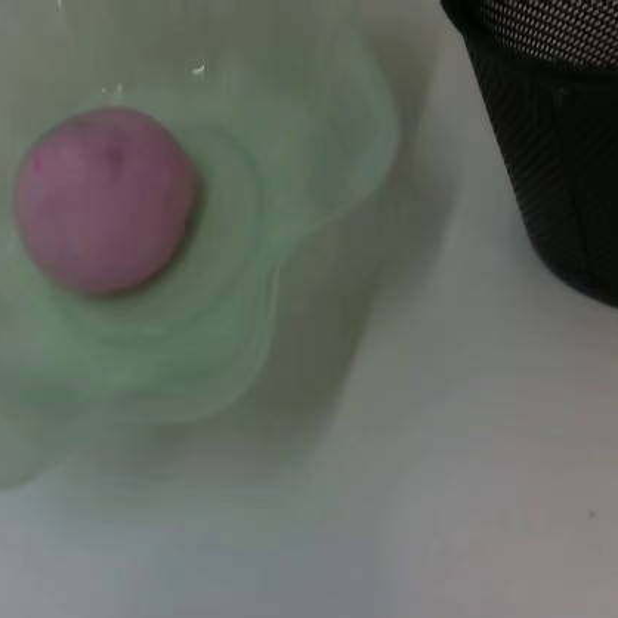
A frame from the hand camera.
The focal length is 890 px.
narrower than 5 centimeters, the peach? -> No
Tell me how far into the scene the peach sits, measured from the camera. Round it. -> 29 centimeters
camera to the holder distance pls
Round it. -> 18 centimeters
